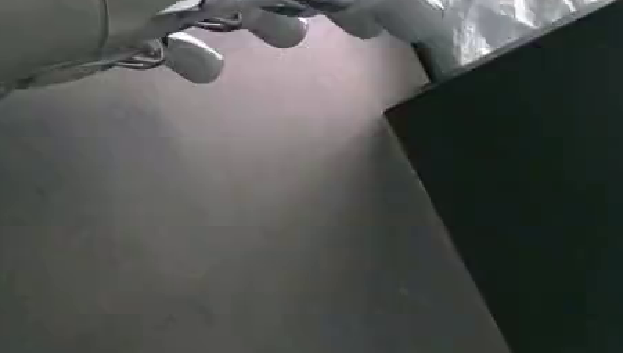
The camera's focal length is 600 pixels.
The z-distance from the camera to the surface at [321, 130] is 24.9 cm.
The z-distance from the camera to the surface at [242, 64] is 23.1 cm.
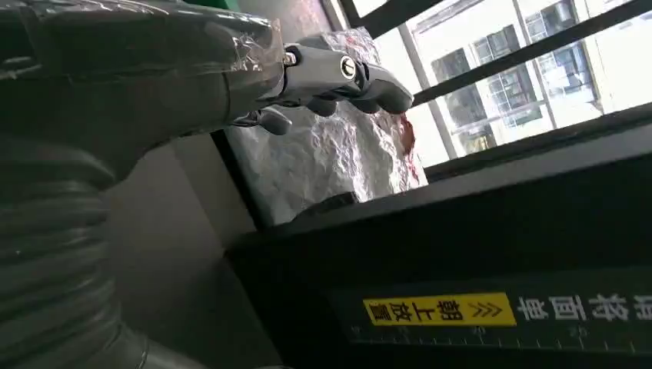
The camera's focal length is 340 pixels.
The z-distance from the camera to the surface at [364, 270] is 23.4 cm.
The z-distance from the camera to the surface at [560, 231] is 16.6 cm.
